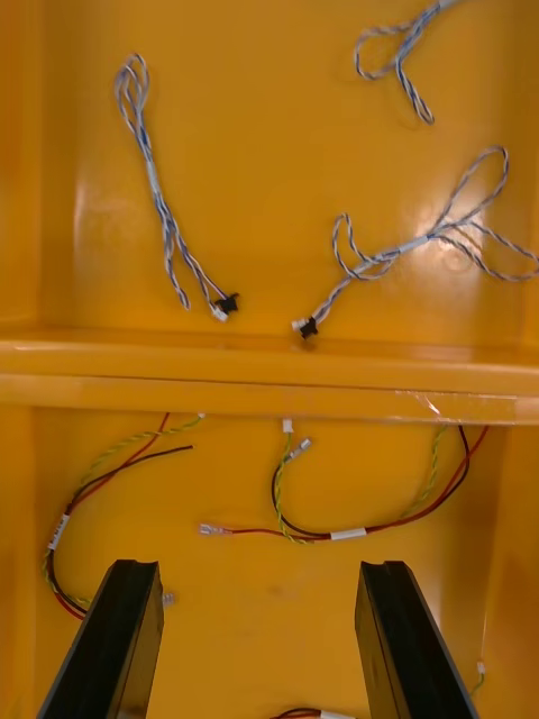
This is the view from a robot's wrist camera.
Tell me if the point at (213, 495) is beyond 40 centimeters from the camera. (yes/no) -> No.
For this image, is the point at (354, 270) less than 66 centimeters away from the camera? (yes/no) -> Yes.
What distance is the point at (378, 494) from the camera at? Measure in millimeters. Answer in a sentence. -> The z-distance from the camera to the point at (378, 494) is 287 millimeters.
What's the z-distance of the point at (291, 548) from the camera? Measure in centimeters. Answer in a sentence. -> The camera sees the point at (291, 548) at a depth of 29 centimeters.
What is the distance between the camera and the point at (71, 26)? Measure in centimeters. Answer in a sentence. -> In this image, the depth of the point at (71, 26) is roughly 25 centimeters.
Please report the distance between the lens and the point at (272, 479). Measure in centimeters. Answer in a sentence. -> The point at (272, 479) is at a depth of 28 centimeters.
